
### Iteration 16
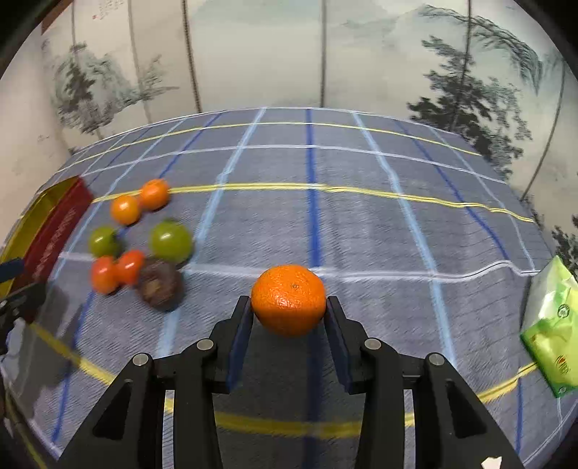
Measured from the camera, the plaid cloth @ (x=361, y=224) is twenty centimetres away.
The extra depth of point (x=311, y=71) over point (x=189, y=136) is twenty-four centimetres.
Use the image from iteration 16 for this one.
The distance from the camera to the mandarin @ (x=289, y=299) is ten centimetres.

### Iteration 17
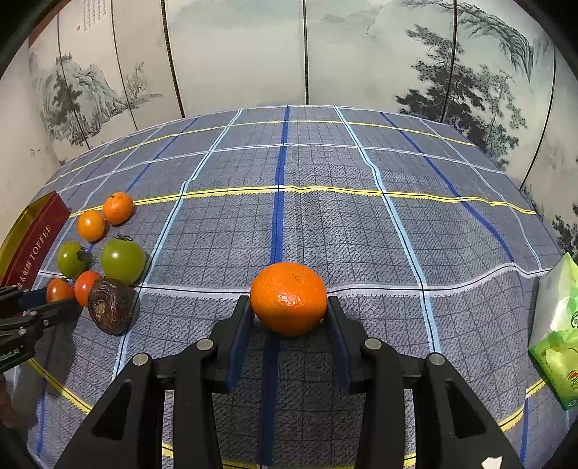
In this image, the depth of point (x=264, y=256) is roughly sixteen centimetres.
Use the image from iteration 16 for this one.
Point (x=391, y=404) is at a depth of five centimetres.
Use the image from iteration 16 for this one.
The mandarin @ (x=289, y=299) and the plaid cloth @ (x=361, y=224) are thirteen centimetres apart.
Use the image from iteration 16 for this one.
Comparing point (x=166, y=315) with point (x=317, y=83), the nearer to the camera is point (x=166, y=315).
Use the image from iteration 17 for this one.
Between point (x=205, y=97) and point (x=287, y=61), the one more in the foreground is point (x=287, y=61).
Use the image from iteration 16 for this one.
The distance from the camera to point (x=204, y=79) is sixty-four centimetres.
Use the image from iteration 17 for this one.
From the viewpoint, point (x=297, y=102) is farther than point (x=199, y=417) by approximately sixty-four centimetres.
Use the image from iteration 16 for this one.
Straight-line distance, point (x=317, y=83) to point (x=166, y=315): eighty-three centimetres.
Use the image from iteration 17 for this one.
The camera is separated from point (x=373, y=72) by fifty-two centimetres.
